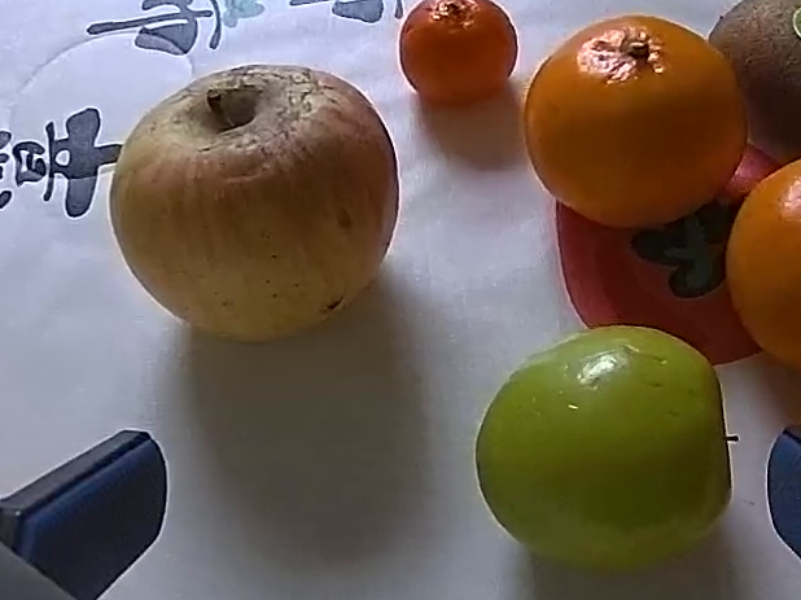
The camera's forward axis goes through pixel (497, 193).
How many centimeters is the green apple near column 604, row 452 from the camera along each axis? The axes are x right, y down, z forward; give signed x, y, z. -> (2.7, 4.7, 19.0)
